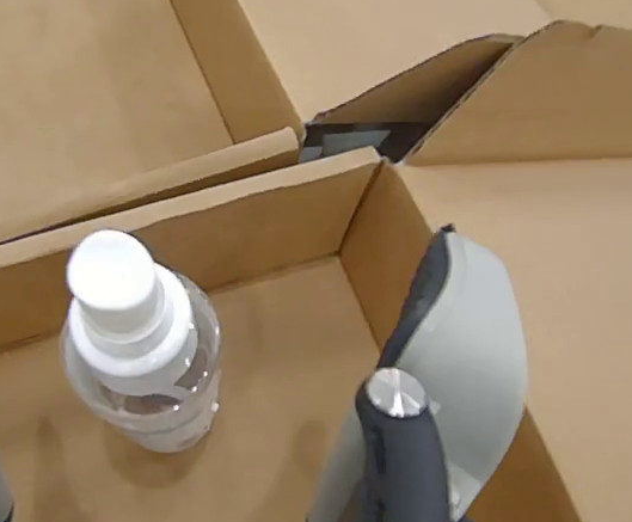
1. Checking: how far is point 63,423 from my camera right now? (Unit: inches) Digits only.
8.3
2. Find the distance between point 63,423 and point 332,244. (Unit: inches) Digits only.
5.2
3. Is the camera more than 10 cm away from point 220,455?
yes
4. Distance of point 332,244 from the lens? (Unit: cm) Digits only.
24.6
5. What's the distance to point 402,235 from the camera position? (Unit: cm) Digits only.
20.8
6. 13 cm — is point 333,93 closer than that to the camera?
no
